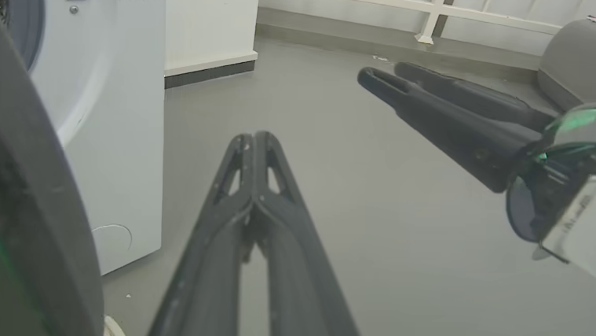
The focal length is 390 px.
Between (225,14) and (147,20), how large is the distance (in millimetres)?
818

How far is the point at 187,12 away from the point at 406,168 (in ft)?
2.532

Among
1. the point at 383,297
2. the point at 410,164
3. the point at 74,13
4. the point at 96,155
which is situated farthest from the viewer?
the point at 410,164

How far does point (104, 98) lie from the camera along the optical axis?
45.4 cm

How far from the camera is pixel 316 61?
60.18 inches

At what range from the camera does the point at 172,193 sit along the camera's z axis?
2.746 feet

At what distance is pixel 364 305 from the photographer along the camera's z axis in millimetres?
724

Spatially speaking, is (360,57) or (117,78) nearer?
(117,78)

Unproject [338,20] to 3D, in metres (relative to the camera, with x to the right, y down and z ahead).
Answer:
(0.202, -0.737, 1.894)

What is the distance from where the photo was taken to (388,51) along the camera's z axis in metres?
1.750

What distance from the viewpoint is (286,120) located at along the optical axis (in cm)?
116.0

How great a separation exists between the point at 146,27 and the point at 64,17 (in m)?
0.088

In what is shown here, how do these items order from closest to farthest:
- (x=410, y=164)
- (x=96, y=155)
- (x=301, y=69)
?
1. (x=96, y=155)
2. (x=410, y=164)
3. (x=301, y=69)

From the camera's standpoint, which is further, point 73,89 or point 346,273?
point 346,273

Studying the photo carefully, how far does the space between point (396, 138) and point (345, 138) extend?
0.546 feet

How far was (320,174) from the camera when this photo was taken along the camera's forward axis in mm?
990

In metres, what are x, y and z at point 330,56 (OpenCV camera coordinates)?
(0.134, -0.467, 1.594)

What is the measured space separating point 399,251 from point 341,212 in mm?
144

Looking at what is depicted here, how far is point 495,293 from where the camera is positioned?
80.9 centimetres

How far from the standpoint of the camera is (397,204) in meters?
0.960

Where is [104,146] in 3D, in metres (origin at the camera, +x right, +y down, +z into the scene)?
(-0.254, -0.027, 0.487)

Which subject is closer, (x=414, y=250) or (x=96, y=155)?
(x=96, y=155)

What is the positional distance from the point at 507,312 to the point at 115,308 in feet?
2.278
